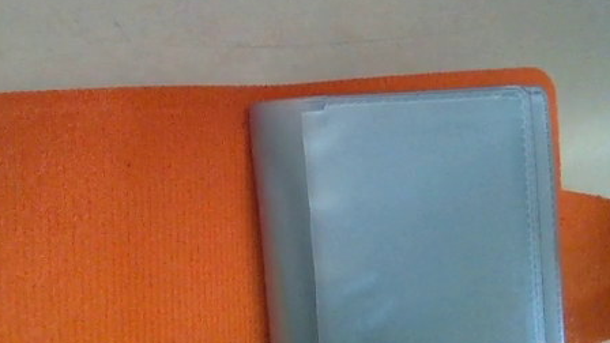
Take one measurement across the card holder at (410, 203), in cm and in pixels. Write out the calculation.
Actual span ≈ 6.7 cm
Edge pixels: (268, 308), (559, 292)
Apparent span = √((559 - 268)² + (308 - 292)²) = 291 px
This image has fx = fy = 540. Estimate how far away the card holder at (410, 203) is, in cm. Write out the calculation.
Depth = focal length · actual span / apparent span = 540 · 6.7 / 291 = 12.4 cm
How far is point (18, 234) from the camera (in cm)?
10.1
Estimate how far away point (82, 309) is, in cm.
10.5
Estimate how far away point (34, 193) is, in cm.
10.3
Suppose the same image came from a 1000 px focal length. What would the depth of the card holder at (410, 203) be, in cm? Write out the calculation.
Depth = focal length · actual span / apparent span = 1000 · 6.7 / 291 = 23.0 cm
